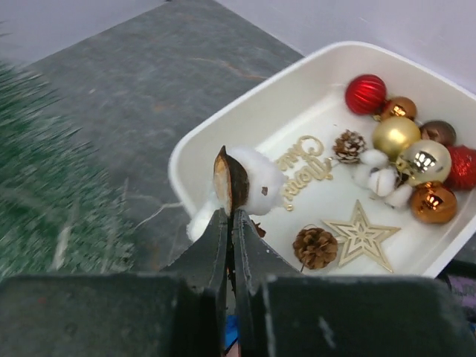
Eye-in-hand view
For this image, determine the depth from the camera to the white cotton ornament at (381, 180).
37 centimetres.
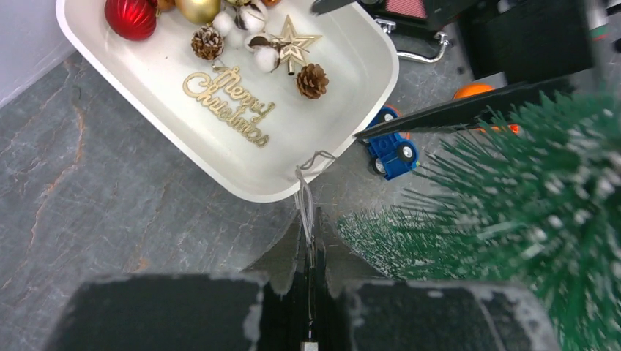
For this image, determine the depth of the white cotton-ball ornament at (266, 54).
42 centimetres.
